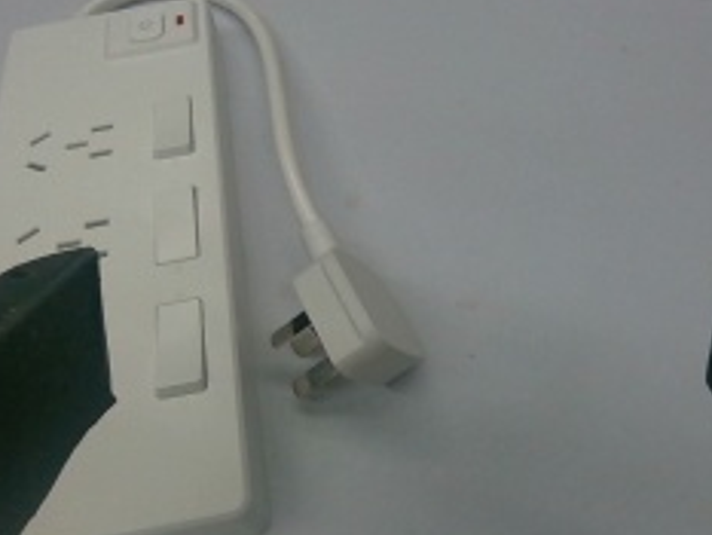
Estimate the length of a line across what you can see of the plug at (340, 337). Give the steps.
Actual span ≈ 3.6 cm
Opposite edges: (302, 269), (365, 381)
Apparent span = √((365 - 302)² + (381 - 269)²) = 129 px
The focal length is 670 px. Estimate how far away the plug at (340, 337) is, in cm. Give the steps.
Depth = focal length × actual span / apparent span = 670 × 3.6 / 129 = 18.7 cm
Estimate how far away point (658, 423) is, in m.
0.19
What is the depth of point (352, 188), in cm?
24.8
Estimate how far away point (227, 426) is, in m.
0.18
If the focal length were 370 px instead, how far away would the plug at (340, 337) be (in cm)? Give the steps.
Depth = focal length × actual span / apparent span = 370 × 3.6 / 129 = 10.3 cm
